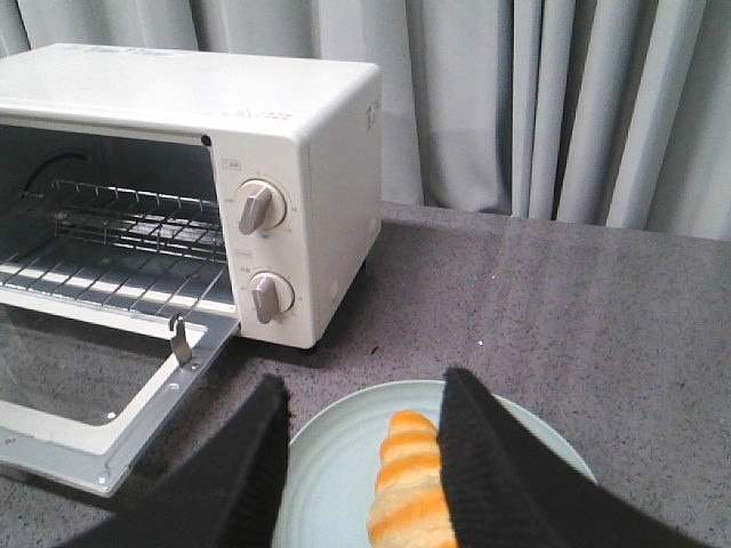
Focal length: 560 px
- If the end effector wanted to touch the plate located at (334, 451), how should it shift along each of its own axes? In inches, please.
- Left: 0.9 inches, down: 7.2 inches and forward: 8.4 inches.
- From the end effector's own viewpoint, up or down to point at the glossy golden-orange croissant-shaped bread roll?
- Down.
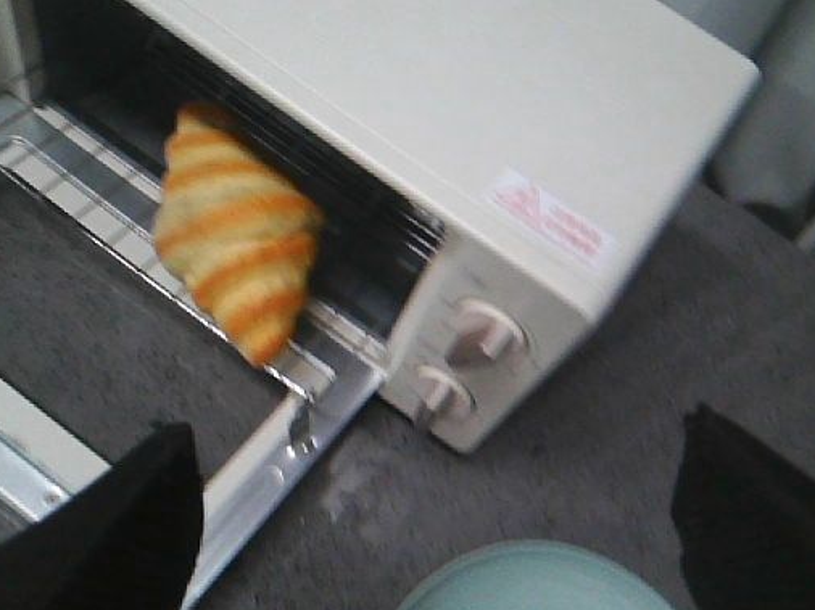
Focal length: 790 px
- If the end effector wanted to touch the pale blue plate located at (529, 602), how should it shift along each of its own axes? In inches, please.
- Right: 1.8 inches, down: 9.9 inches and forward: 9.4 inches.
